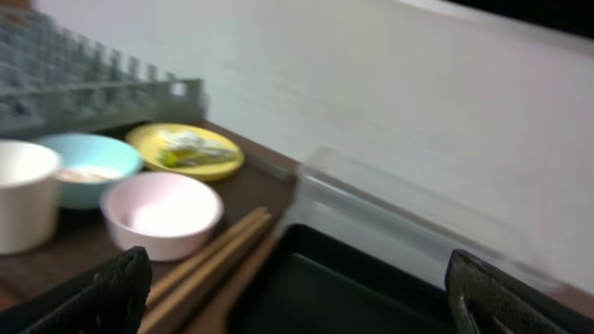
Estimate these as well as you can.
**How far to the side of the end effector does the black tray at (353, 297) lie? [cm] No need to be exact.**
Right by 7 centimeters

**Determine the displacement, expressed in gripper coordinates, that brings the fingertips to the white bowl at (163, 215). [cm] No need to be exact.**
Left by 16 centimeters, down by 14 centimeters, forward by 24 centimeters

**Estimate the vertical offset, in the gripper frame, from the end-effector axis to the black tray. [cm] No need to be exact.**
Down by 22 centimeters

